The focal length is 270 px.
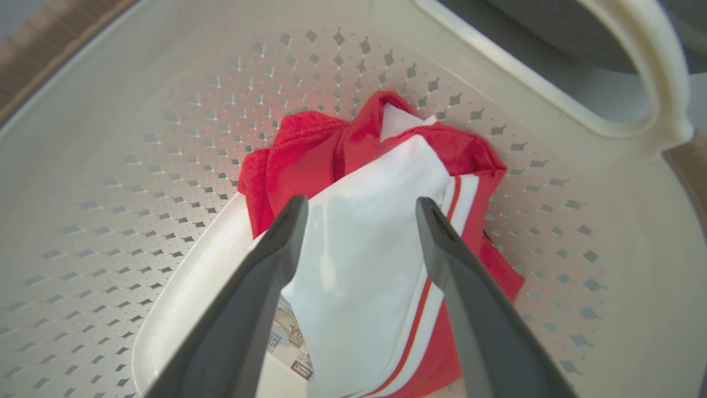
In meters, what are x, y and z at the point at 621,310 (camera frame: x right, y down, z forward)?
(0.122, 0.054, 0.118)

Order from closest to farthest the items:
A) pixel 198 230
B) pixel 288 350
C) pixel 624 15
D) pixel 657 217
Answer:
pixel 624 15
pixel 657 217
pixel 198 230
pixel 288 350

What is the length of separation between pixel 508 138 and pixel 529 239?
0.07m

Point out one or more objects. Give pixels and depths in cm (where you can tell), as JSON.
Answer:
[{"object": "barcode sticker", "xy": [292, 348], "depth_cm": 20.7}, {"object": "clothing", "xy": [358, 266]}, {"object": "perforated basket wall", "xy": [165, 139]}]

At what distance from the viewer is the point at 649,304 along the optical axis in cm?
10.9

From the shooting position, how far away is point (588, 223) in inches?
5.08

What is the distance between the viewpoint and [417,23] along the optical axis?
107 mm

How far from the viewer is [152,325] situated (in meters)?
0.18

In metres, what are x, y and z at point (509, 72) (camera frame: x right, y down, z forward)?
(0.061, -0.047, 0.106)

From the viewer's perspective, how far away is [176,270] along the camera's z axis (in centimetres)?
18.1

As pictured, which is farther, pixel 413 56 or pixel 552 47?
pixel 552 47

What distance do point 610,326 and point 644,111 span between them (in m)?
0.10

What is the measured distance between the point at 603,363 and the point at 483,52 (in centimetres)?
14.8

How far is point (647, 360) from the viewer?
0.338 ft

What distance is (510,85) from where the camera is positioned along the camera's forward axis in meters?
0.11

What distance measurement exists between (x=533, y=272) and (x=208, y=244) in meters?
0.22

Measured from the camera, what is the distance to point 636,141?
0.308 ft

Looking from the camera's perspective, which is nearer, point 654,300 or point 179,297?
point 654,300
